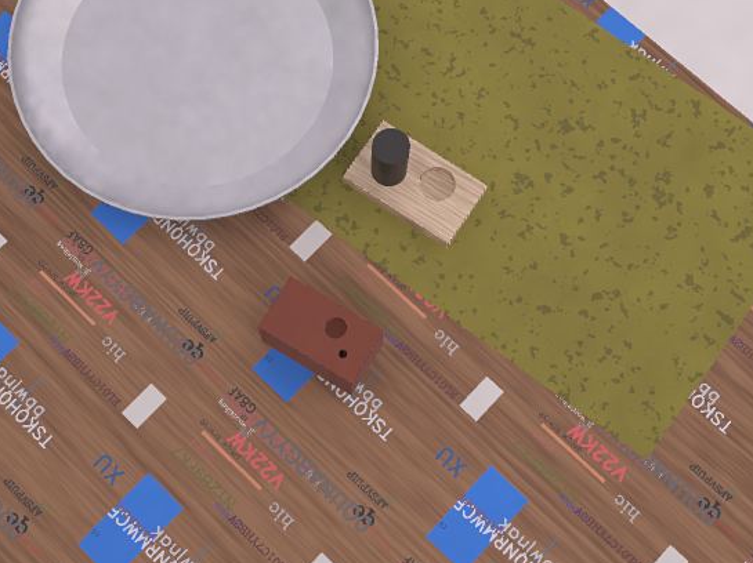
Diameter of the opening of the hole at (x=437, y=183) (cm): 2.7
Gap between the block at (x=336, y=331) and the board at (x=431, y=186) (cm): 8.7
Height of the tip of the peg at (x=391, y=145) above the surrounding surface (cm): 4.7
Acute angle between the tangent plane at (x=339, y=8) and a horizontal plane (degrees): 24
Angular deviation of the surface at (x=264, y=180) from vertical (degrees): 67
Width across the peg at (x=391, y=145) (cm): 2.7
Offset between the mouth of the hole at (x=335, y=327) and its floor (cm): 0.8
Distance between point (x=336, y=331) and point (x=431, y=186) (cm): 14.2
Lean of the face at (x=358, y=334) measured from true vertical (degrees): 90
